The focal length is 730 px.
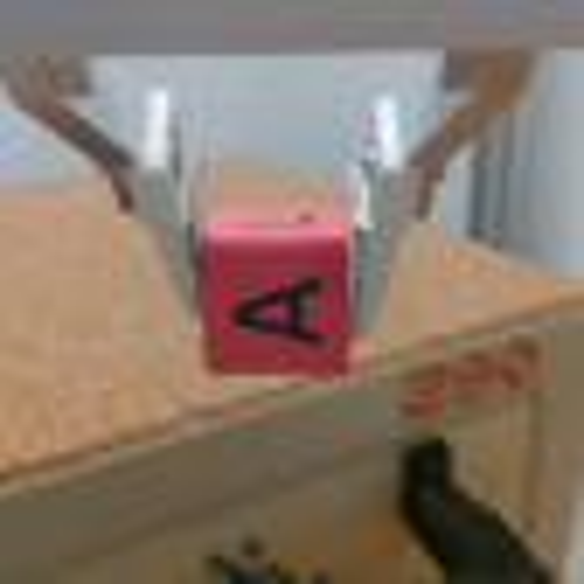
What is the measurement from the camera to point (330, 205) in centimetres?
51.6

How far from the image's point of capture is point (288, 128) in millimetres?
914

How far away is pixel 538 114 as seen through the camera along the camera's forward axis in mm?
825

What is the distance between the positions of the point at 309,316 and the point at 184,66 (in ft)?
2.49

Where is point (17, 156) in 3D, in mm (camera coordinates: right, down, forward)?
(-396, -192, 1035)

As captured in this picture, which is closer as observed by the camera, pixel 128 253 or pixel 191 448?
pixel 191 448

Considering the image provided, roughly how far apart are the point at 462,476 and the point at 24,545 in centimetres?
20.5

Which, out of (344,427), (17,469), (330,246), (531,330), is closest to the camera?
(330,246)

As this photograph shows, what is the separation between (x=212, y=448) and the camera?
0.28 meters

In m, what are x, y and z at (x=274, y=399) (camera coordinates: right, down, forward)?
(-0.010, 0.042, 0.290)

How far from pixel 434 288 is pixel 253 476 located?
0.458 ft

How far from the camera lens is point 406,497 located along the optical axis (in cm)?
34.1

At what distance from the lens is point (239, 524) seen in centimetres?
30.1

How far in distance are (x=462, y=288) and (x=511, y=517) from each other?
0.13 metres

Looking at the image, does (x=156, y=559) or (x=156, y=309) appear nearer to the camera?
(x=156, y=559)

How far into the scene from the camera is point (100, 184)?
58.3cm

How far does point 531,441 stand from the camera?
0.38 m

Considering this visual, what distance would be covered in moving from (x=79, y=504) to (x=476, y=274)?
0.23 m

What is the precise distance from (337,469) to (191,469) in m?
0.07

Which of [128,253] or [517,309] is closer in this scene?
[517,309]

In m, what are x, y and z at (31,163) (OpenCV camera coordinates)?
(-0.381, -0.184, 1.046)

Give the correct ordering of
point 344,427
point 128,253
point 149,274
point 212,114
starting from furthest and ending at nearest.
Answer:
1. point 212,114
2. point 128,253
3. point 149,274
4. point 344,427

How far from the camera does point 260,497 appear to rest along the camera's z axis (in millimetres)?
301
